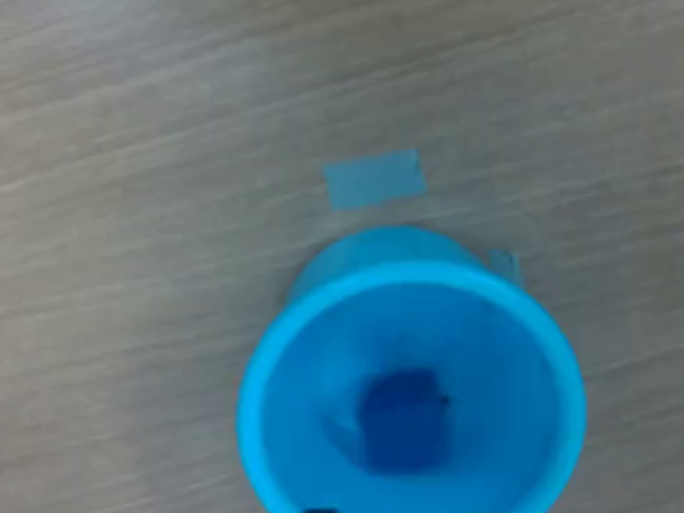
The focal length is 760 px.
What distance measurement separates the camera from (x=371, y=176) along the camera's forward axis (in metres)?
0.270

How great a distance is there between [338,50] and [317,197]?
0.166 feet

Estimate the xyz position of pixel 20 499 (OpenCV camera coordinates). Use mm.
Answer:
(-128, 97, 308)

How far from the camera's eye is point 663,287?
28.3 centimetres

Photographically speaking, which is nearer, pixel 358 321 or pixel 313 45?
pixel 313 45

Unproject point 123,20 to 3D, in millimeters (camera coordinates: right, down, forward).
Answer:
(-71, -77, 254)

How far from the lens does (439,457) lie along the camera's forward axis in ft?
0.877

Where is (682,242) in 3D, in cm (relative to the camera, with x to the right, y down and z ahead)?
(12.4, -0.5, 27.8)

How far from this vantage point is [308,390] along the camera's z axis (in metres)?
0.283

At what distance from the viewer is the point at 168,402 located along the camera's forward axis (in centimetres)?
29.5

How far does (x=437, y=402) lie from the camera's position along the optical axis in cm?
27.3

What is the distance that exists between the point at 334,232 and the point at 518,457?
100mm

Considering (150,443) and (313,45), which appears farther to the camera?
(150,443)

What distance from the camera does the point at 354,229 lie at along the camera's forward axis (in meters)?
0.275

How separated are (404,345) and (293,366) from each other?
0.145 ft

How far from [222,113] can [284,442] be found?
0.112 metres

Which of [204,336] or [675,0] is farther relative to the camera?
[204,336]

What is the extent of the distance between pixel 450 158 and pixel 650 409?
5.11 inches

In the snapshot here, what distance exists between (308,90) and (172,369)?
0.383ft

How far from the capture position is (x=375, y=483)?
0.263m

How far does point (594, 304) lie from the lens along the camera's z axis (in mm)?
285
